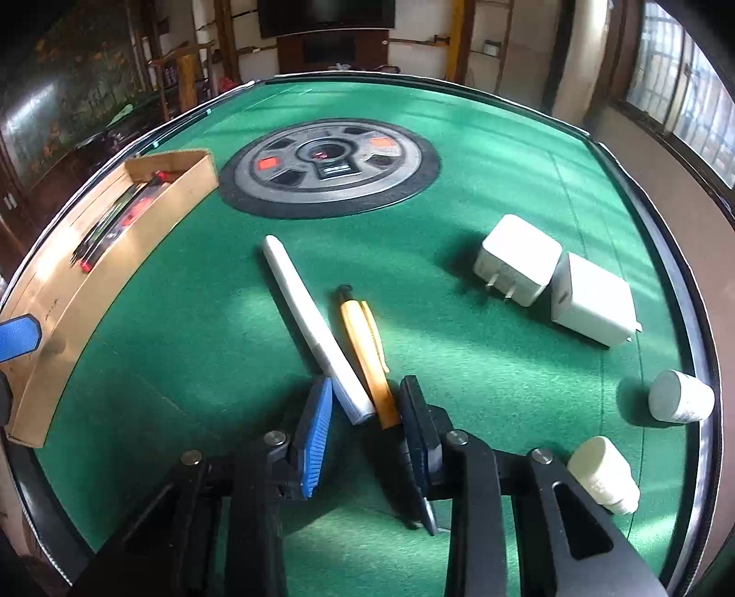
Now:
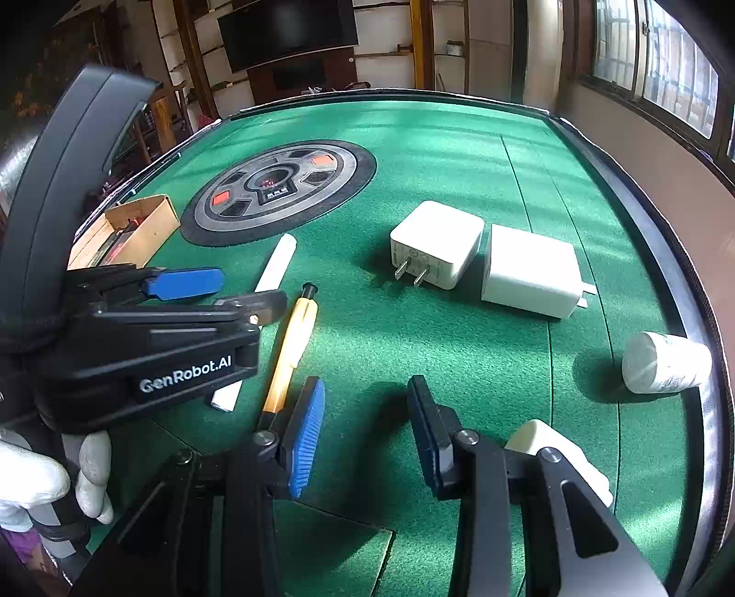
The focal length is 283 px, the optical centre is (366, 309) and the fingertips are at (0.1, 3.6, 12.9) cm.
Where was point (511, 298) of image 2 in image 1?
[578, 324]
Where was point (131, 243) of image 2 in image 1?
[165, 198]
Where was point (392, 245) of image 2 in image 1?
[482, 255]
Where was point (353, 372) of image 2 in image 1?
[444, 380]
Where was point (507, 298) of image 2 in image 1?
[575, 324]
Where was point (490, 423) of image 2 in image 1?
[558, 436]
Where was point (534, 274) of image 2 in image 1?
[603, 308]
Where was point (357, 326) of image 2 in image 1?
[447, 333]
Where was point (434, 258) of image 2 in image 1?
[524, 277]
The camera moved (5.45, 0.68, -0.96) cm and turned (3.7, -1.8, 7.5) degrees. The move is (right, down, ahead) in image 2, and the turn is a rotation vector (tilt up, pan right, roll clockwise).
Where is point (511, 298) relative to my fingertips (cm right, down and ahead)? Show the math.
Same point in image 1: (578, 324)
Lens distortion: too large to triangulate
Depth by eye ≈ 13.7 cm
Right of the camera ≈ 7.7 cm
Down from the camera ≈ -0.6 cm
From the fingertips = (right, down, depth) − fingertips = (7.7, -0.6, 13.7) − (0.1, 3.6, 12.9) = (7.6, -4.2, 0.8) cm
Between the fingers? no
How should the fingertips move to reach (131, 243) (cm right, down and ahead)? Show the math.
Same point in image 1: (165, 198)
Lens distortion: too large to triangulate
Depth by eye ≈ 19.1 cm
Right of the camera ≈ -22.1 cm
Down from the camera ≈ -6.2 cm
From the fingertips = (right, down, depth) − fingertips = (-22.1, -6.2, 19.1) − (0.1, 3.6, 12.9) = (-22.2, -9.8, 6.2) cm
Between the fingers? no
